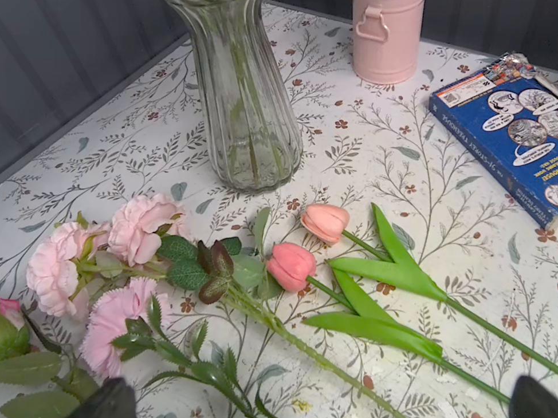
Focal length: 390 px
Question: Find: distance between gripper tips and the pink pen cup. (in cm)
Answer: roughly 43.3 centimetres

